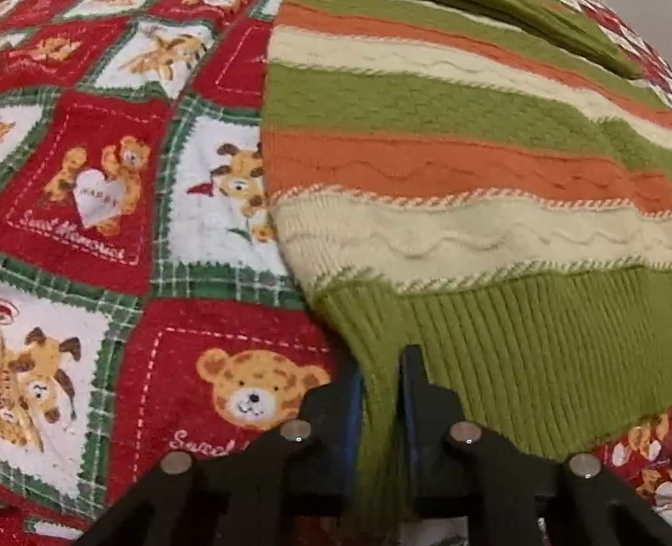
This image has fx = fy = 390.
The depth of the red teddy-bear patchwork quilt near (x=74, y=219) is 13.5 cm.
From the camera's viewpoint, the closer of the point at (x=606, y=140) and the point at (x=508, y=42) is the point at (x=606, y=140).
When the point at (x=375, y=321) and the point at (x=193, y=514) are compared by distance to the camera, the closer is the point at (x=193, y=514).
The point at (x=375, y=438) and the point at (x=245, y=48) differ in depth, and the closer of them is the point at (x=375, y=438).
The point at (x=245, y=48) lies at a distance from the red teddy-bear patchwork quilt near (x=74, y=219) of about 13.2 cm.
Seen from the camera, the point at (x=623, y=127) lies at a depth of 20.7 cm.
